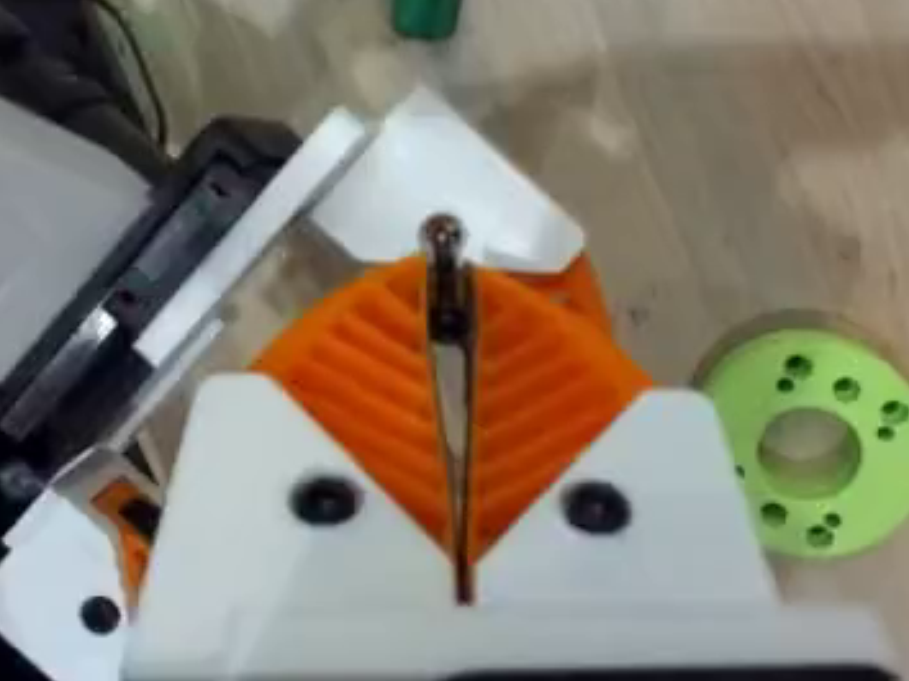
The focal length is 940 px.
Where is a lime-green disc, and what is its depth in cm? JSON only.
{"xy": [822, 412], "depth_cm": 37.1}
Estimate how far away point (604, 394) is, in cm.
13.9
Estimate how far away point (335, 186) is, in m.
0.21
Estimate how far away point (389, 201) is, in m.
0.21
